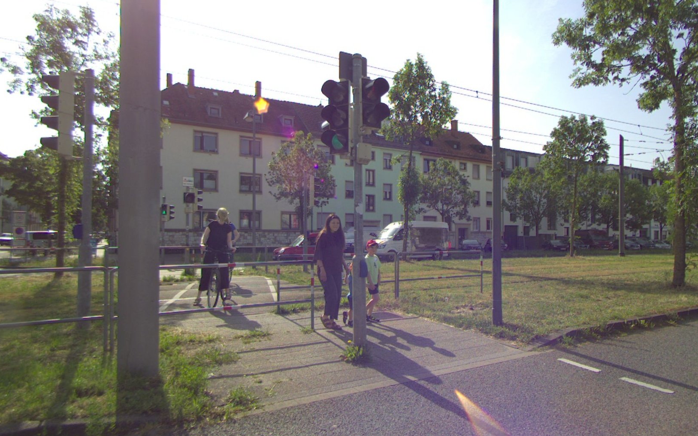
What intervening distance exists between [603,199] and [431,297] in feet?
152

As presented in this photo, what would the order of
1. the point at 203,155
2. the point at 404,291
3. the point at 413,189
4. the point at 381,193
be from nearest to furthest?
the point at 404,291
the point at 413,189
the point at 203,155
the point at 381,193

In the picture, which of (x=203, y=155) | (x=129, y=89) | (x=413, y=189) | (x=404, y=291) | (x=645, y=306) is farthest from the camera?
(x=203, y=155)

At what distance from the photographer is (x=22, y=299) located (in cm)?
799

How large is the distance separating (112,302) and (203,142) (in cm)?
3443

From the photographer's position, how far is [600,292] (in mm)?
9227

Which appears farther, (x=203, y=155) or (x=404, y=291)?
(x=203, y=155)

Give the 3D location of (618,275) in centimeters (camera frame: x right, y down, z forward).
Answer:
(850, 173, 1311)

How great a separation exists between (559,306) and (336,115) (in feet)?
17.6

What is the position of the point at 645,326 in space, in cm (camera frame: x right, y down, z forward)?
(450, 159, 630)

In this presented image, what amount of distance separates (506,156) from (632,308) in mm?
51439

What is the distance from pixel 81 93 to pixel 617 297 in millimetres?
10145

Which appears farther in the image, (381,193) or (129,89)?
(381,193)

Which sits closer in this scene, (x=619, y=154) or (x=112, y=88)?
(x=112, y=88)

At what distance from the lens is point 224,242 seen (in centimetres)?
818

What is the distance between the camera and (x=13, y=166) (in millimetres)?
30276

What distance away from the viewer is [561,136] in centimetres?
2689

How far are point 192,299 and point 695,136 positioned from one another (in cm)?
1200

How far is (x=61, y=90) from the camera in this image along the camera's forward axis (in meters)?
5.74

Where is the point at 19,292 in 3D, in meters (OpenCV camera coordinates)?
(-7.04, 1.54, 9.14)

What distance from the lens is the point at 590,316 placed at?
6.46m

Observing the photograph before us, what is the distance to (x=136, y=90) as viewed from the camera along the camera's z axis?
3.94m

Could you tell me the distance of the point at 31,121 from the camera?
14191 millimetres
